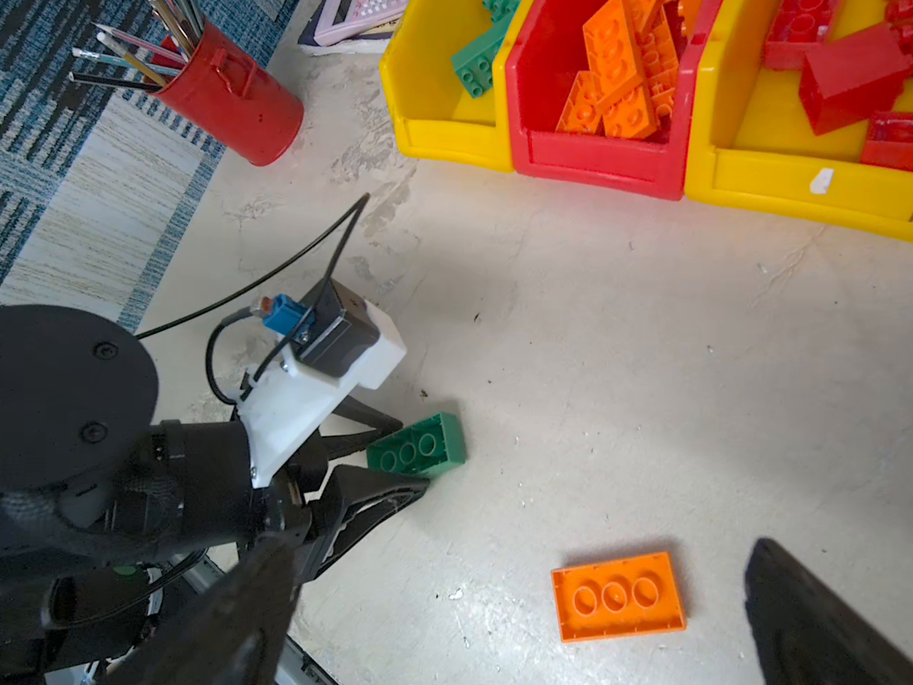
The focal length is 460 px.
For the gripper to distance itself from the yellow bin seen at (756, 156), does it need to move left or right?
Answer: left
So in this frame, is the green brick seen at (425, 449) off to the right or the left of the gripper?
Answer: left
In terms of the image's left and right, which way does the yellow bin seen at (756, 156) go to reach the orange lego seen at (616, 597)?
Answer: left
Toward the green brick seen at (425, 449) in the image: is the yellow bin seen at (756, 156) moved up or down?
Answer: down
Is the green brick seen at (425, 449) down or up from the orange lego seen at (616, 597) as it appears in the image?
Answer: up
